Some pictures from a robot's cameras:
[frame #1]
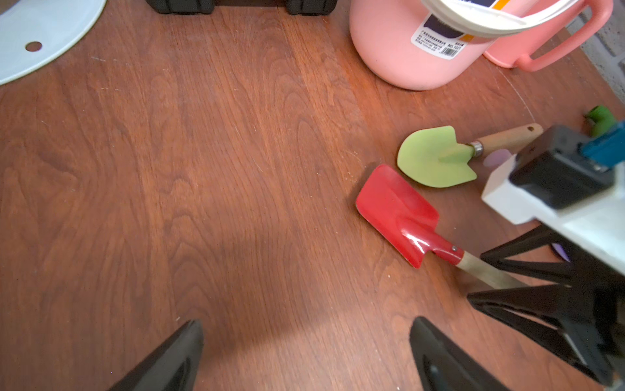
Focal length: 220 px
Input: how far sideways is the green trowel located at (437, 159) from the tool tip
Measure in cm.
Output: 15.6 cm right
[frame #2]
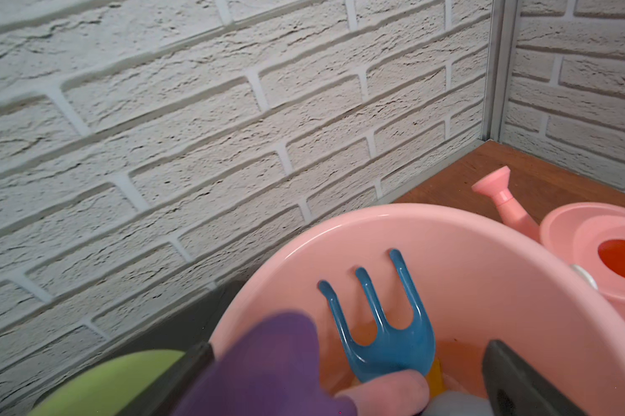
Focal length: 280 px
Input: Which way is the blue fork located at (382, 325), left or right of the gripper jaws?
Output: Right
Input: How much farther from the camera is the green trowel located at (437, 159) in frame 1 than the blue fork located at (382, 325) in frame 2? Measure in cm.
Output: 4.3 cm
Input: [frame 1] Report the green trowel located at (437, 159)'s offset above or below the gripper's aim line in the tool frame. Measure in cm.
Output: 1.0 cm up
